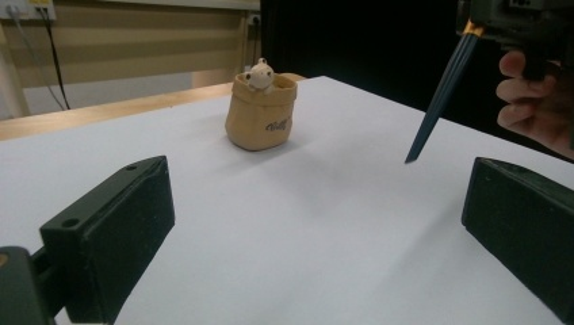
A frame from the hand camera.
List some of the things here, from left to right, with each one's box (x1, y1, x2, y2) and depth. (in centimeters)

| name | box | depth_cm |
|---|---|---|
| tan fabric pouch | [225, 74, 296, 150] | 33.7 |
| small white animal figurine | [245, 58, 275, 95] | 30.9 |
| white power outlet | [248, 12, 261, 26] | 185.5 |

